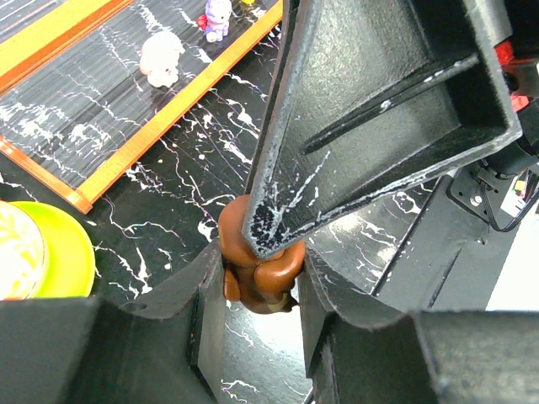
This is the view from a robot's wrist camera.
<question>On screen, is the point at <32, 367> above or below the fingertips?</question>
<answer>below</answer>
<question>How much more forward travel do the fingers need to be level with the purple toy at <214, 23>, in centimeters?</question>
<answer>36.3 cm</answer>
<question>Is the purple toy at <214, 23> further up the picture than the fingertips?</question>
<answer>yes</answer>
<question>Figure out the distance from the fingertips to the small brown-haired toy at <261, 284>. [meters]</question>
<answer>0.040 m</answer>
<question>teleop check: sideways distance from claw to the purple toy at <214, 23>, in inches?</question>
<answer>left 2.8 in</answer>
